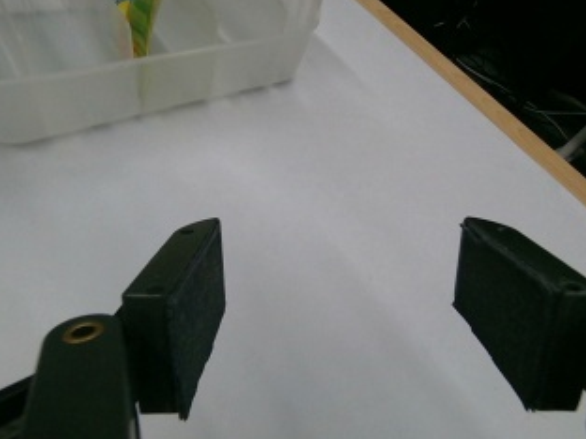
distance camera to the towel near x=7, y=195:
not in frame
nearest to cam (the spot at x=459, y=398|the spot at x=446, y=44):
the spot at x=459, y=398
